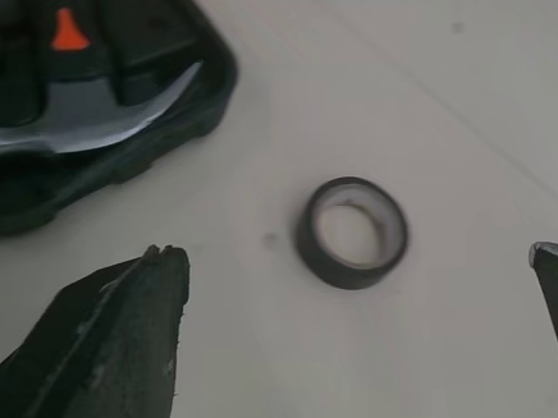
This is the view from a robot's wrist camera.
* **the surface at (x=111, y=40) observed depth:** 21.6 cm
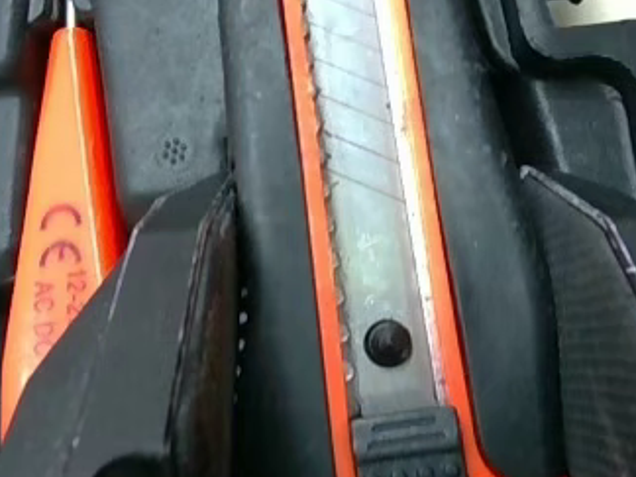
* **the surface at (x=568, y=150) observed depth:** 9.7 cm
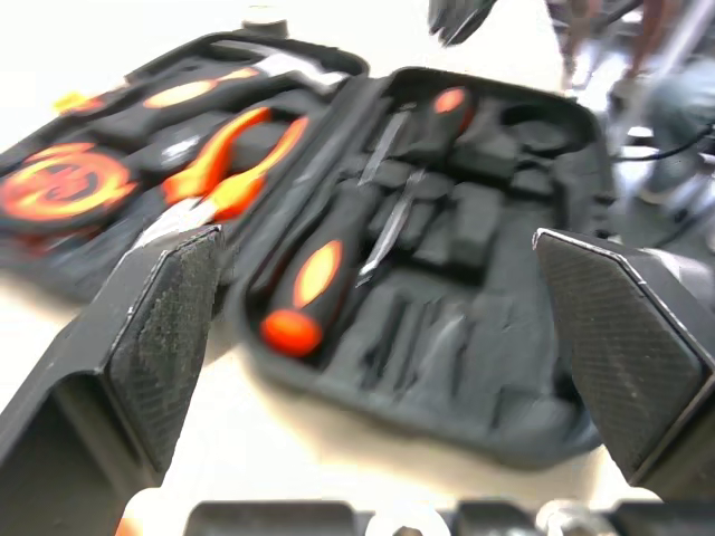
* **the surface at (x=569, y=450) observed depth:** 13.9 cm
